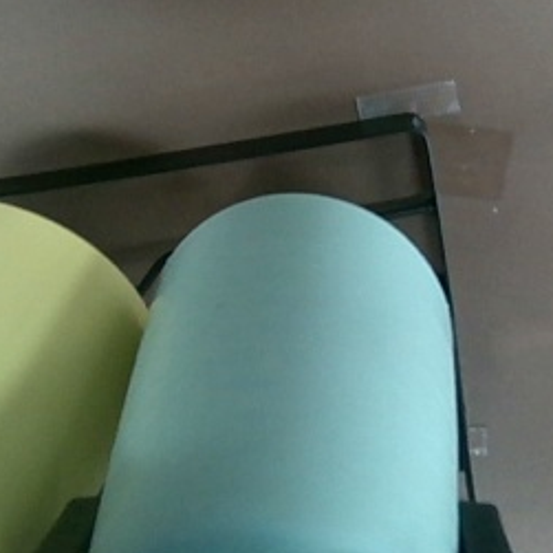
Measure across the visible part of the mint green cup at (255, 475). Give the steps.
True span: about 5.8 cm
Edges: (106, 475), (459, 475)
Apparent span = 459 - 106 = 353 px
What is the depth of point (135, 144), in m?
0.27
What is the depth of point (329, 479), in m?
0.12
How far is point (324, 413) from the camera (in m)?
0.13
